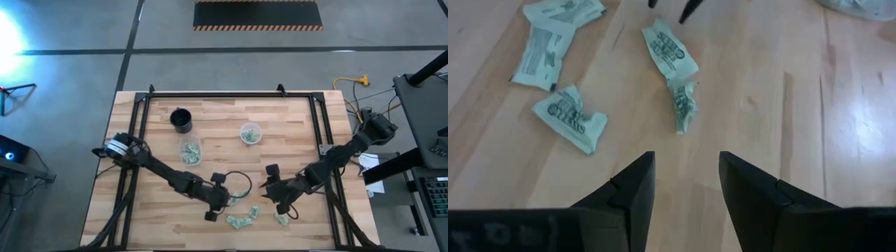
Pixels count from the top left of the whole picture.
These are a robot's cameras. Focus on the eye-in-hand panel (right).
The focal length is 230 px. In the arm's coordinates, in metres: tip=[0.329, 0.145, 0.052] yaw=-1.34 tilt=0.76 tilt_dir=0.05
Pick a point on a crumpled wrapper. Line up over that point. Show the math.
Crumpled wrapper: at (682, 105)
Spot straight below the gripper: (670, 182)
Gap right in the picture ≈ 0.009 m
Gap up in the picture ≈ 0.060 m
Picture right, in the arm's axes = (cos(yaw), sin(yaw)) = (cos(-1.34), sin(-1.34)) = (0.229, -0.973)
Picture up, in the arm's axes = (-sin(yaw), cos(yaw)) = (0.973, 0.229)
Move = gap right × picture right + gap up × picture up = 0.009 × (0.229, -0.973) + 0.060 × (0.973, 0.229) = (0.060, 0.005) m
New position = tip + move = (0.329, 0.145) + (0.060, 0.005) = (0.389, 0.150) m
Length of the move = √(0.060² + 0.005²) = 0.060 m
Lined up already (within 0.02 m)? 0.060 ≥ 0.02, so no
